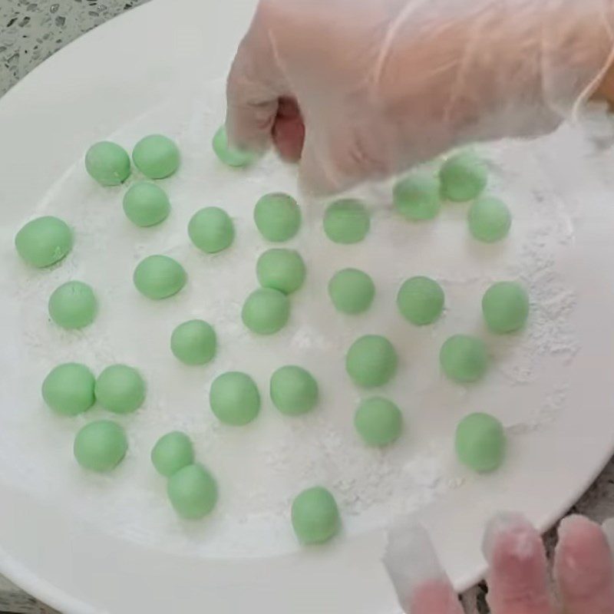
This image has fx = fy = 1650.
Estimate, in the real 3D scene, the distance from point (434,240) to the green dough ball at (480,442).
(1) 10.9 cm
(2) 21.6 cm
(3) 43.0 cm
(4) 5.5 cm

1

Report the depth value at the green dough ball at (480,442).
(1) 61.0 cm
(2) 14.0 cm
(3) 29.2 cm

1

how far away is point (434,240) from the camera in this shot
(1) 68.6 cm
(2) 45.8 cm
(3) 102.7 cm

1

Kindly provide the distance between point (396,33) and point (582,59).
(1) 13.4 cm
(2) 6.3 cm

2

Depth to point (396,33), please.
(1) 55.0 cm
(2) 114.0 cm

1

